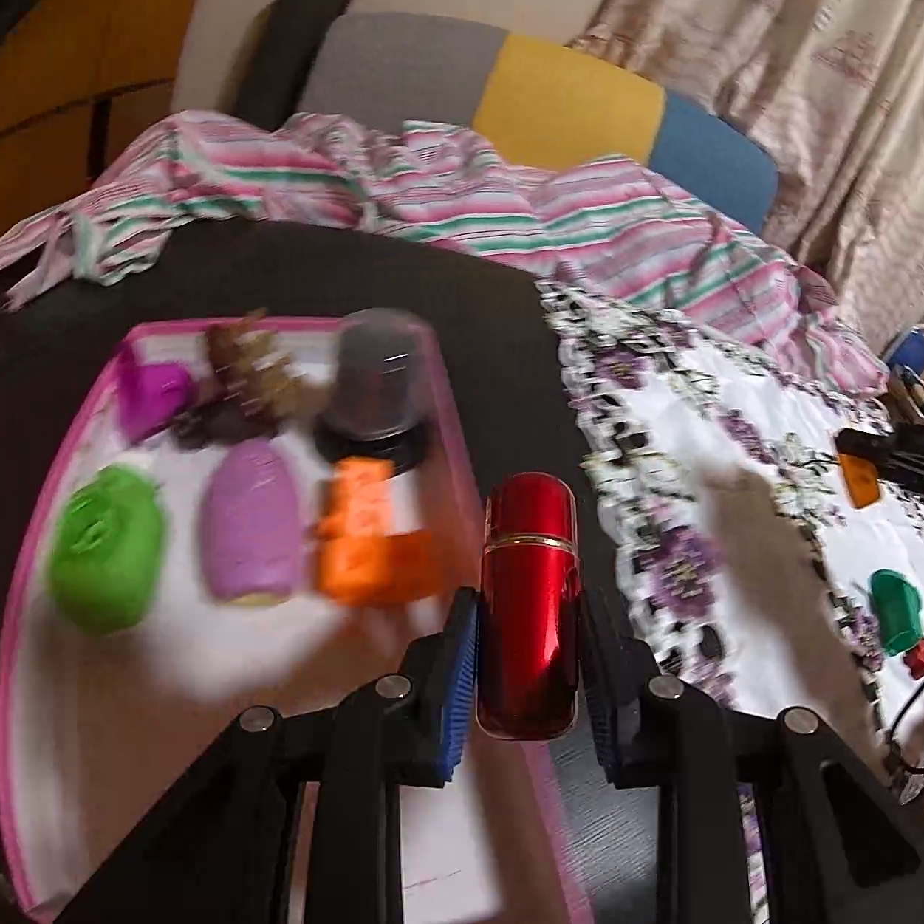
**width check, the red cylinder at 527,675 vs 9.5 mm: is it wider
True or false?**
true

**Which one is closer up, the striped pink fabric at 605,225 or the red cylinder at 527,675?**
the red cylinder

